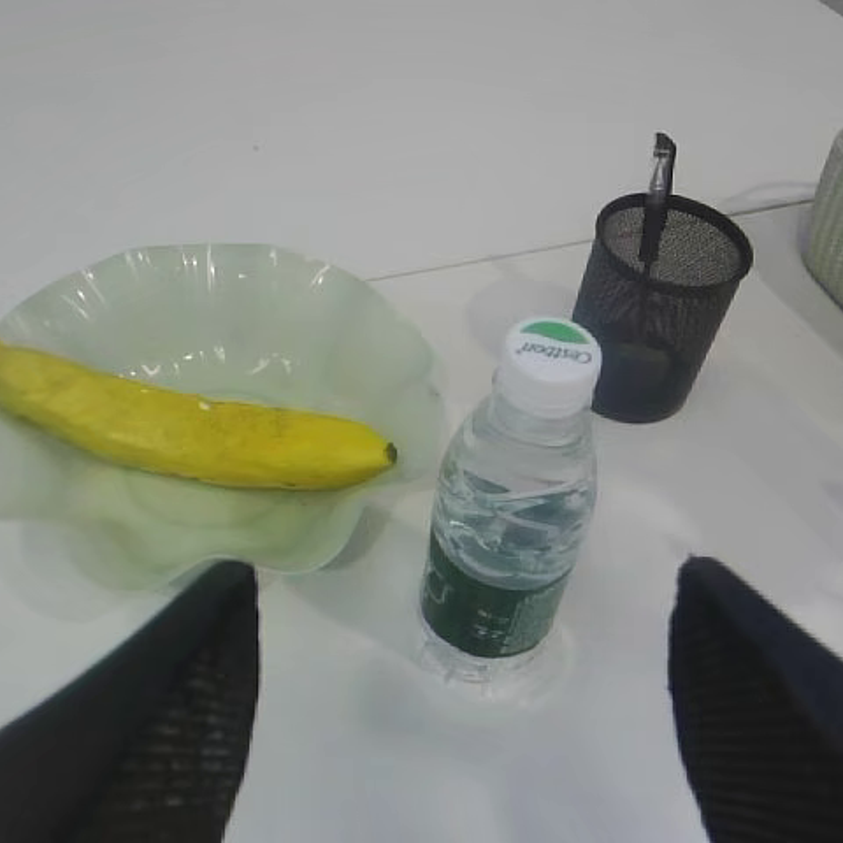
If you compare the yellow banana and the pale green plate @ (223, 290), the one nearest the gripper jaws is the yellow banana.
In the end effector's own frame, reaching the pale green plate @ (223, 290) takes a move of 13.3 cm left, 4.8 cm down and 37.3 cm forward.
